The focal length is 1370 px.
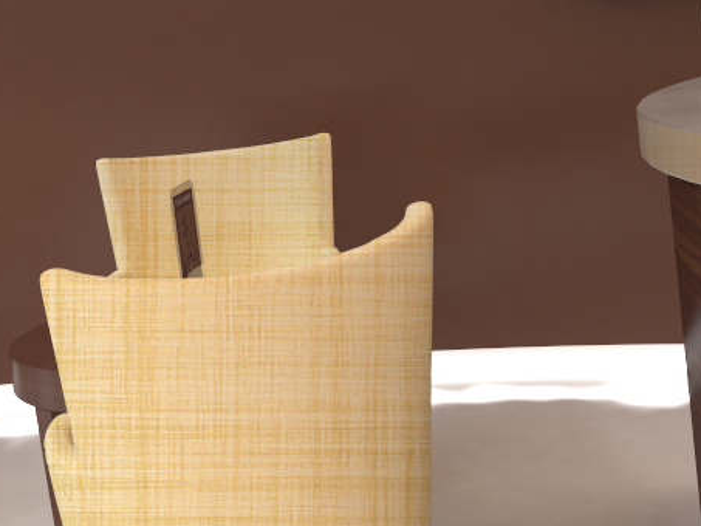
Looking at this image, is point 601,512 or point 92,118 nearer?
point 601,512

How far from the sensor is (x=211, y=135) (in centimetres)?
511

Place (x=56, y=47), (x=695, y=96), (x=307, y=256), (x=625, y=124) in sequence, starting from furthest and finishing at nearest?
(x=56, y=47), (x=625, y=124), (x=307, y=256), (x=695, y=96)

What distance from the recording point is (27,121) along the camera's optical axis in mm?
5156

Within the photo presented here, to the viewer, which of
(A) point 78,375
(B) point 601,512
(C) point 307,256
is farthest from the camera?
(C) point 307,256

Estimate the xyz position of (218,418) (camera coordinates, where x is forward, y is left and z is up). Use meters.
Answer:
(2.23, 0.21, -0.25)

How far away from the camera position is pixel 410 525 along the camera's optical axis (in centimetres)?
248

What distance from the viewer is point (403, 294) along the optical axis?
7.75 feet

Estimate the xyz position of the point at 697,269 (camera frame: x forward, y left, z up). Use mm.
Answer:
(2697, -670, -11)

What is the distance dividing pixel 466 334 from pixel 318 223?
109 centimetres

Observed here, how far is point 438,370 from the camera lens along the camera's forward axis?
5.23m

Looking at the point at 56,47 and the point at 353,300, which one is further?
the point at 56,47

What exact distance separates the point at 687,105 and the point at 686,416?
1758 millimetres

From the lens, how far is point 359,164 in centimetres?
504

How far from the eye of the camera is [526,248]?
4.95m

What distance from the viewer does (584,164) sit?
4821 millimetres

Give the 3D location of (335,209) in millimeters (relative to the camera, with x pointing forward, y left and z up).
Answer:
(5094, 58, 199)

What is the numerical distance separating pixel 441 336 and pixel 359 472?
109 inches

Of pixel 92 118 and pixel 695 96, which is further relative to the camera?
pixel 92 118

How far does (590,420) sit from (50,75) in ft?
7.68

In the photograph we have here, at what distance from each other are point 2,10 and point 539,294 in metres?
2.26

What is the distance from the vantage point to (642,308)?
4.86 m

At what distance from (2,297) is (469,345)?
1.80m
